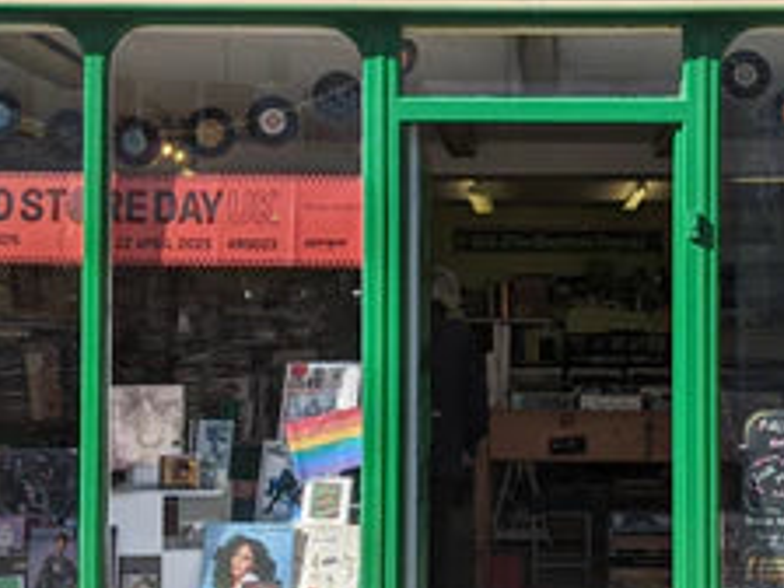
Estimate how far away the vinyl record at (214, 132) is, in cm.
480.5
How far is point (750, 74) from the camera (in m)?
4.758
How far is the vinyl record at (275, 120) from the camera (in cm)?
480.1
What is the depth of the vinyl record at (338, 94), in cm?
476.2
